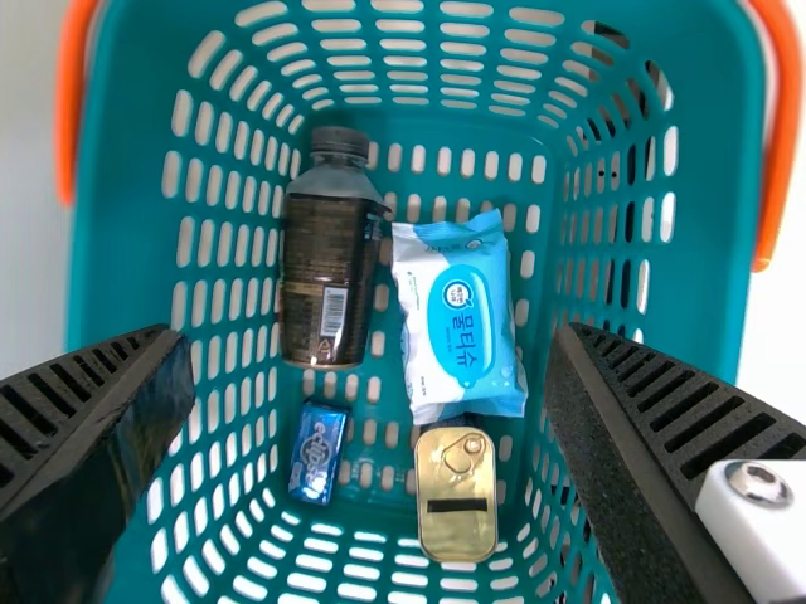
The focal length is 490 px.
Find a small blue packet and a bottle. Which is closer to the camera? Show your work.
Small blue packet: at (317, 453), depth ≈ 38.2 cm
Bottle: at (335, 259), depth ≈ 32.2 cm
Depths: 32.2 < 38.2
Closer to the camera: bottle
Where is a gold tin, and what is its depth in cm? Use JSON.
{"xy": [455, 505], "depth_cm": 35.0}
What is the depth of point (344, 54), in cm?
29.0
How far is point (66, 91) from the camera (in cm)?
19.0
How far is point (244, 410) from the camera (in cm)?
33.7
